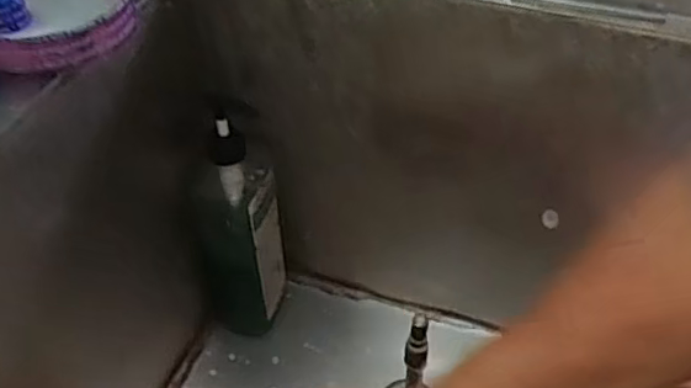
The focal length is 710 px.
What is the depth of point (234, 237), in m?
0.699
